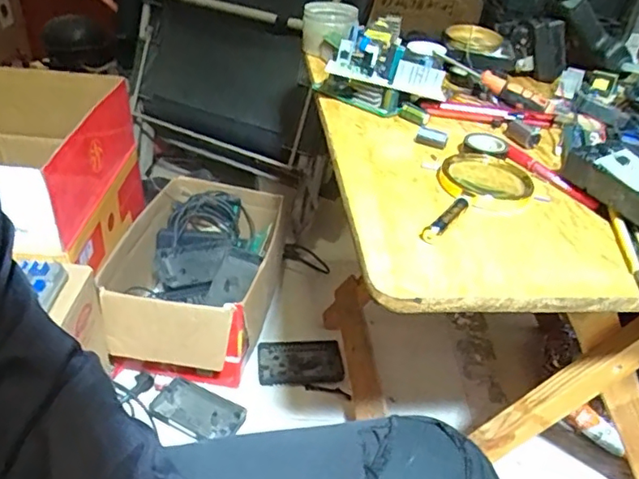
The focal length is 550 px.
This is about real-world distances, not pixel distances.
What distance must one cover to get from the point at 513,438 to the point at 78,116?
0.921 metres

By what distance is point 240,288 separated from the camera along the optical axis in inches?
40.52

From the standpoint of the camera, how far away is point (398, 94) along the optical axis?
2.149 feet

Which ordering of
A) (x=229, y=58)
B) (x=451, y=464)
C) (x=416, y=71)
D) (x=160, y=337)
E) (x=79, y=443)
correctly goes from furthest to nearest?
(x=229, y=58) → (x=160, y=337) → (x=416, y=71) → (x=451, y=464) → (x=79, y=443)

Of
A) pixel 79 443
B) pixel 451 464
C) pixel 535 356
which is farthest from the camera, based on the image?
pixel 535 356

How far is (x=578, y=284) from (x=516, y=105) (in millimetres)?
315

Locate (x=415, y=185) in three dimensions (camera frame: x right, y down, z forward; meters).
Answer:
(0.093, -0.052, 0.532)

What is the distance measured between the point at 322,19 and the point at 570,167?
437 mm

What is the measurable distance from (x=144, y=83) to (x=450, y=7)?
30.14 inches

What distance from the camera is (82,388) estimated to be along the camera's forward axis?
0.318 meters

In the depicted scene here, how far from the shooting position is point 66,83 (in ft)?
3.418

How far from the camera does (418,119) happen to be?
25.44 inches

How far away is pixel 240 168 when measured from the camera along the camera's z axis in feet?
4.511

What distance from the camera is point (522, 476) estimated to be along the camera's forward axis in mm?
886

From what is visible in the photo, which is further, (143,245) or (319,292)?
(319,292)

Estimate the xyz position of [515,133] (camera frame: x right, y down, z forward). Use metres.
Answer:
(0.220, -0.119, 0.618)

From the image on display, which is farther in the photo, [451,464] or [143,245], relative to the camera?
[143,245]

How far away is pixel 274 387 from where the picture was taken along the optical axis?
100.7cm

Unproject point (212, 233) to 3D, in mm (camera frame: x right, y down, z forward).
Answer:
(-218, -11, 1137)

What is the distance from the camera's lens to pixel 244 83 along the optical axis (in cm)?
117.7

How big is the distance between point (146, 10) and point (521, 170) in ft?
3.328

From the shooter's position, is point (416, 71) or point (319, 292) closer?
point (416, 71)

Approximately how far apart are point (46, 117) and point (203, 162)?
43.8 centimetres
